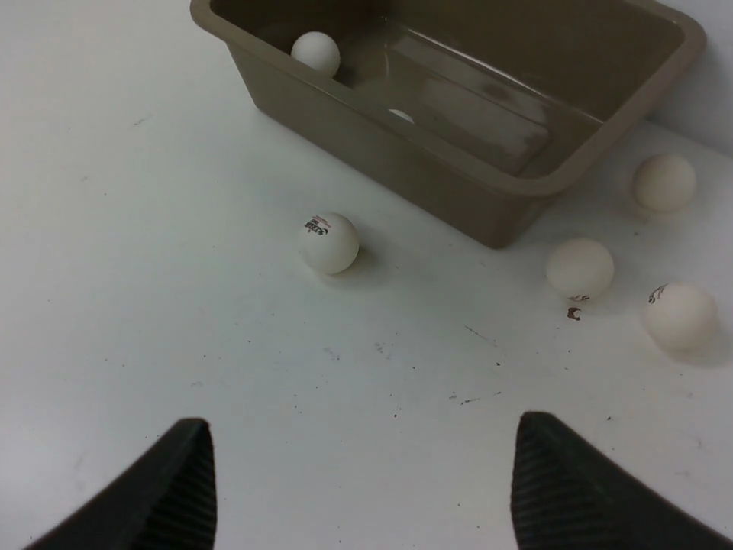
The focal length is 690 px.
**Question:** How far does the spot at pixel (308, 502) lie from the point of view of this shot?
**Answer:** About 14.5 in.

**Question:** Length of the straight line joining the spot at pixel (255, 156) and the spot at pixel (527, 228)?
**Answer:** About 8.3 in.

**Question:** Between the spot at pixel (308, 502) and the spot at pixel (485, 317), what's the distance?
**Answer:** About 6.4 in.

**Question:** how far away is the spot at pixel (527, 228) from the camera in this shot
**Answer:** About 19.3 in.

**Question:** Estimate the true distance between the spot at pixel (255, 51) and the spot at pixel (505, 486).
**Answer:** About 12.4 in.

